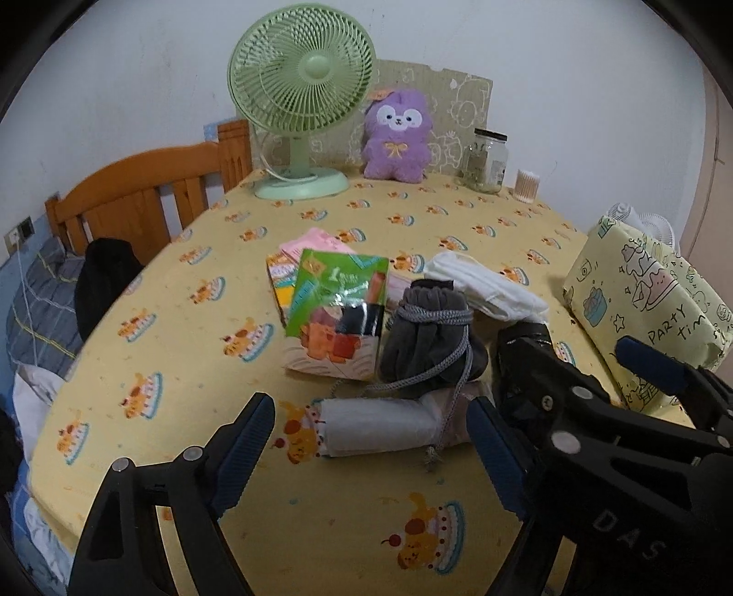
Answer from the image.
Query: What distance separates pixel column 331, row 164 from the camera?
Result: About 582 millimeters.
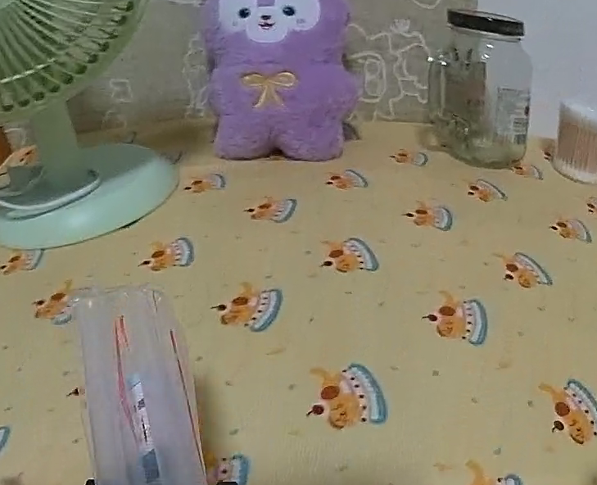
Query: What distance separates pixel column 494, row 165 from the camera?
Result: About 450 millimeters.
